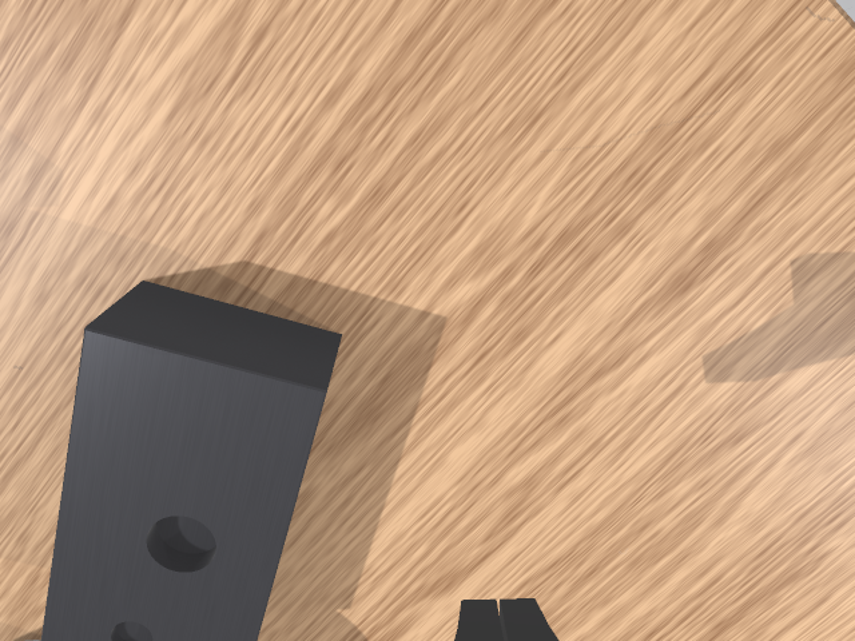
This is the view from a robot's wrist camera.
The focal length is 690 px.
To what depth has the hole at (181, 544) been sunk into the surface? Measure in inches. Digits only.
0.3

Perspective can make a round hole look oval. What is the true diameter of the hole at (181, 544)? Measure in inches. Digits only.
0.7

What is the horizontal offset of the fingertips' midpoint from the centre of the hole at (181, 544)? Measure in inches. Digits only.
3.2

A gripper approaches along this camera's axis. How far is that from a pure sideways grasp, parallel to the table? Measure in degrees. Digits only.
69

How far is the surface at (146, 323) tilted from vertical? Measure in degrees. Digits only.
0

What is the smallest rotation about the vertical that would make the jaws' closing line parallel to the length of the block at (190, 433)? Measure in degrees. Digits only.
71

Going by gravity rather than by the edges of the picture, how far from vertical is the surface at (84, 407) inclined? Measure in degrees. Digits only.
90

